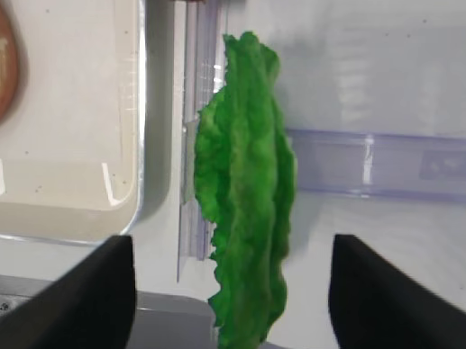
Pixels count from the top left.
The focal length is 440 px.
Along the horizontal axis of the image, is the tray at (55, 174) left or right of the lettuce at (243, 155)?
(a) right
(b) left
b
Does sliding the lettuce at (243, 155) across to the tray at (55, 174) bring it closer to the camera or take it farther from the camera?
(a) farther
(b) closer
a
